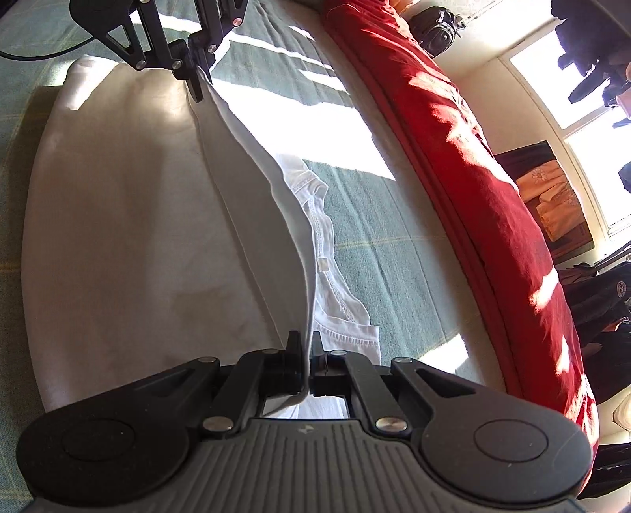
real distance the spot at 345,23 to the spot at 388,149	20.6 in
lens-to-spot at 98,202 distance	7.1 in
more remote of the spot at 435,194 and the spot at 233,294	The spot at 435,194
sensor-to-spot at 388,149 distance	20.3 in
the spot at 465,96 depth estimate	69.5 in
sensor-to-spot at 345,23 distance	25.3 in
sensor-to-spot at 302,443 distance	2.0 in
